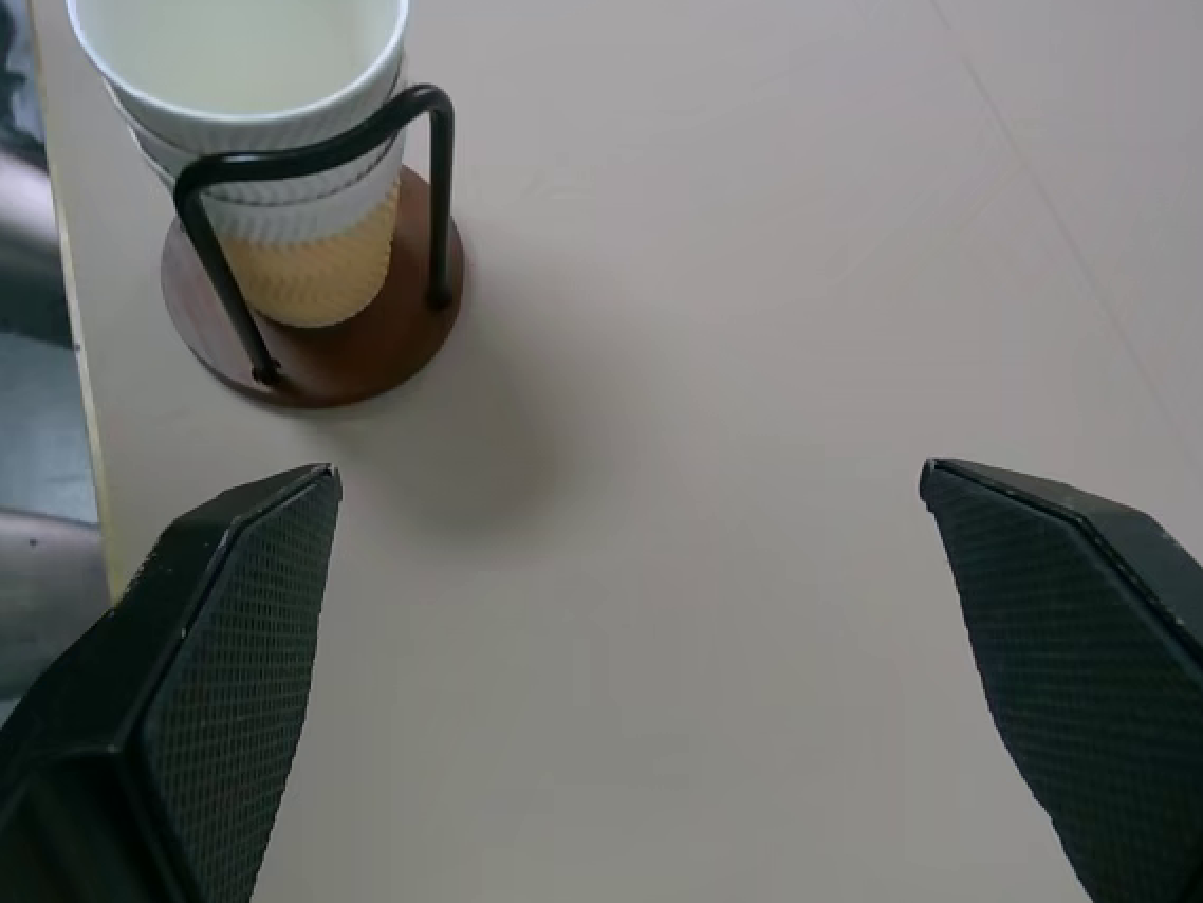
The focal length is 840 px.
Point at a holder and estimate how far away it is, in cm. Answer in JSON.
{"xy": [339, 364], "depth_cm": 29.6}
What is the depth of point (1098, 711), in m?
0.071
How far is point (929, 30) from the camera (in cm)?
39.9
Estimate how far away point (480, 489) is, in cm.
28.8
